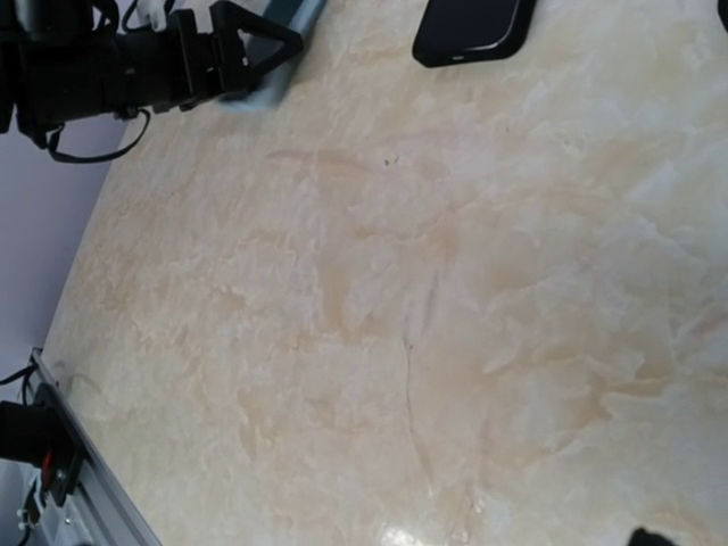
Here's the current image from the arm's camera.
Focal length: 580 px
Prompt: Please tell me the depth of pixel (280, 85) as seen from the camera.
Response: 18.0 inches.

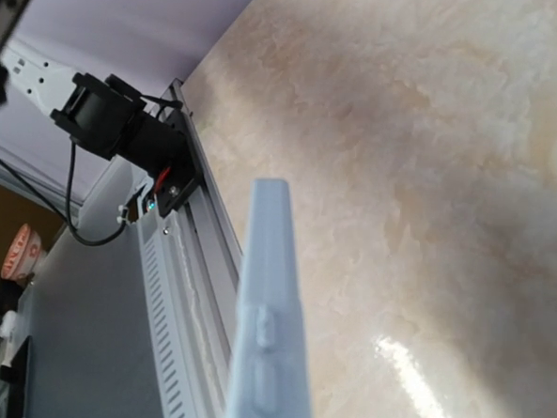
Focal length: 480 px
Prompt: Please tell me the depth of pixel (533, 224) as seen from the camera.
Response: 8.9 inches.

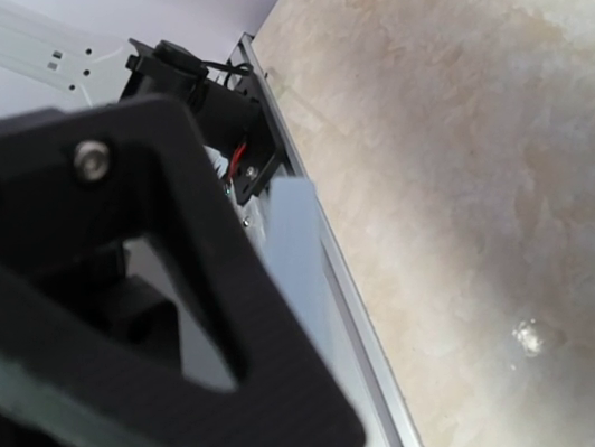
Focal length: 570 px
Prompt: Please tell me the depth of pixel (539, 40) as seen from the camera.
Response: 11.3 inches.

